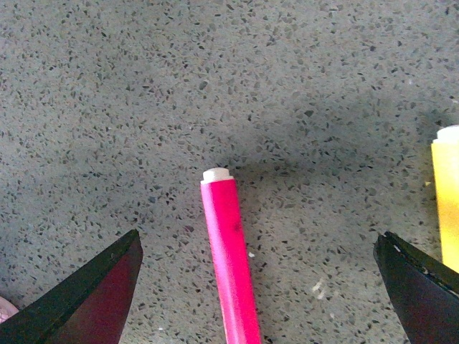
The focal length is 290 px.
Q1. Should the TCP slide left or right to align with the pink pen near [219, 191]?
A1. Easy: left.

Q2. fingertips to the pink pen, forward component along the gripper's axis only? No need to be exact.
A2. 3 centimeters from the fingertips.

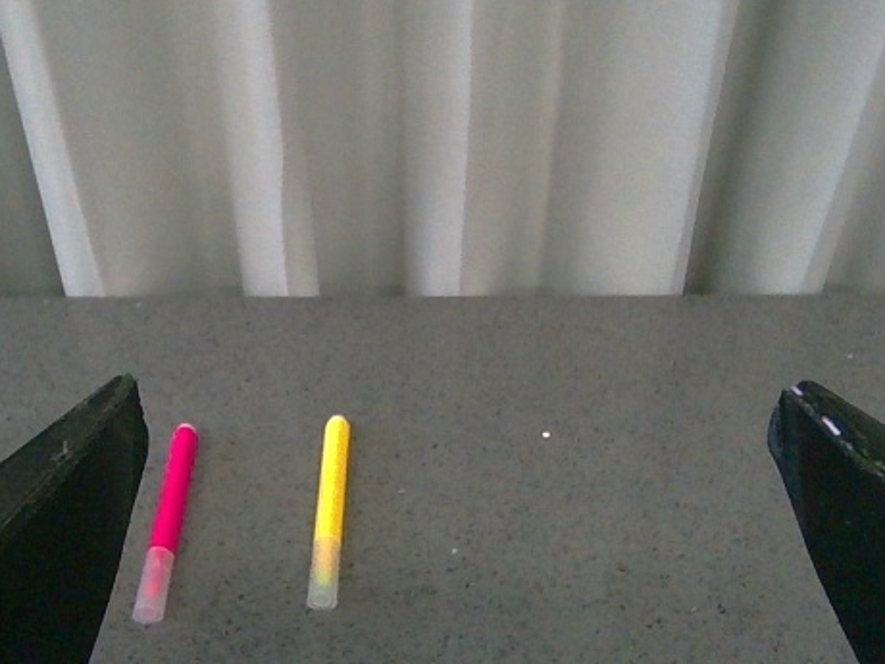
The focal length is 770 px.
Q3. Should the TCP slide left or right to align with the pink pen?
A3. Easy: left.

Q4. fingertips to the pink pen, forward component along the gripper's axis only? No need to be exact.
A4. 21 centimeters from the fingertips.

